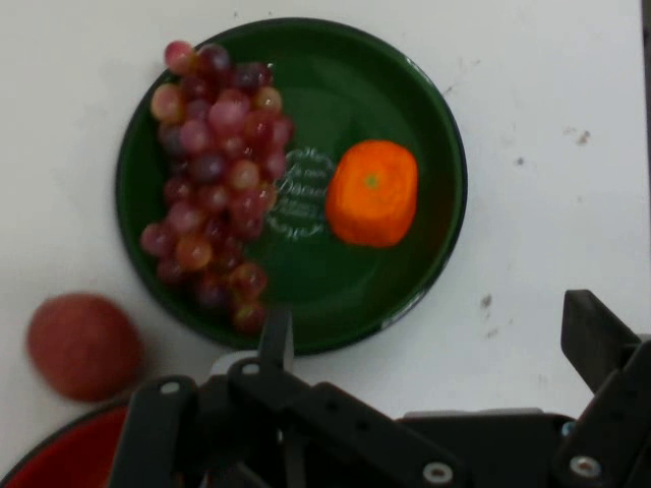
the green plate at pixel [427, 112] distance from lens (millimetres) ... 404
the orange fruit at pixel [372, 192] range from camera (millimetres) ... 357
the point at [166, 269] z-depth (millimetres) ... 356
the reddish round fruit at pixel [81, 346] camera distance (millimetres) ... 336
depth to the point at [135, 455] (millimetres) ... 105
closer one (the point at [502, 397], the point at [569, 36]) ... point at [502, 397]
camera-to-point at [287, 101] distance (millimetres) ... 421
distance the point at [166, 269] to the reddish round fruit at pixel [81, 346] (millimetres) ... 60
